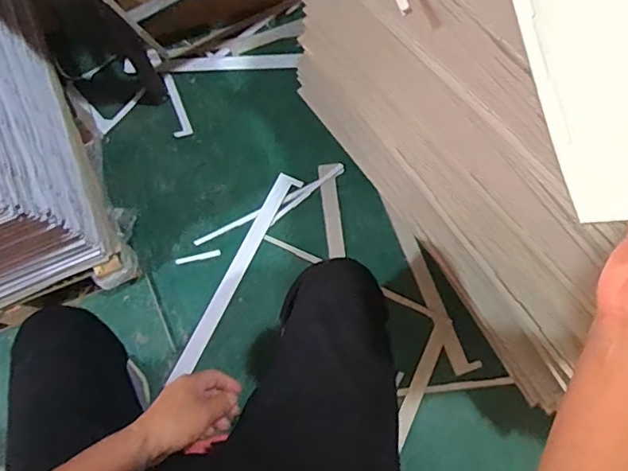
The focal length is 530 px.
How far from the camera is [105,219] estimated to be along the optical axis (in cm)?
100.0

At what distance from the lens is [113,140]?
3.864ft

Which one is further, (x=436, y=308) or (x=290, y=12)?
(x=290, y=12)

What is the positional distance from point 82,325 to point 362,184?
0.674 metres

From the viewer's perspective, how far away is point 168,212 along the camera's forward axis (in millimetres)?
1159

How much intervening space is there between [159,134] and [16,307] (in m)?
0.466

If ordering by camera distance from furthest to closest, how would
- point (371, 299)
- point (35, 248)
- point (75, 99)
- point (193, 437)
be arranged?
1. point (75, 99)
2. point (35, 248)
3. point (371, 299)
4. point (193, 437)

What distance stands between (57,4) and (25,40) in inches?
12.39

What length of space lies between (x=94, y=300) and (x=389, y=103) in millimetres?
692

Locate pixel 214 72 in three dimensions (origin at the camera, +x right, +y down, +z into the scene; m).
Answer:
(-0.232, -0.380, 1.234)

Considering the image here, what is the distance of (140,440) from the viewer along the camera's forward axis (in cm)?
48.5

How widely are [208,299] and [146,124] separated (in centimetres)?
43.0

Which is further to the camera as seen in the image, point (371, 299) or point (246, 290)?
point (246, 290)

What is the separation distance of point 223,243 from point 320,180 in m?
0.249

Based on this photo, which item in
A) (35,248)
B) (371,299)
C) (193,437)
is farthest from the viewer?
(35,248)

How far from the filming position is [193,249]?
1117 millimetres

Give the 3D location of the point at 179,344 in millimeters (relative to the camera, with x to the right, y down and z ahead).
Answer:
(-269, 218, 1058)

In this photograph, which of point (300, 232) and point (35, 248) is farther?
point (300, 232)

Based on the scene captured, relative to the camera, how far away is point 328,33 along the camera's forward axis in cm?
84.7

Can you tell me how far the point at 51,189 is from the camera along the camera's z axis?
83.8cm

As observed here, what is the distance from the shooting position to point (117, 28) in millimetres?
1431

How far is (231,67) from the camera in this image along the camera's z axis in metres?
1.234

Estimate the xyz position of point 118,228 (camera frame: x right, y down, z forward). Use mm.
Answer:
(-375, -13, 1015)
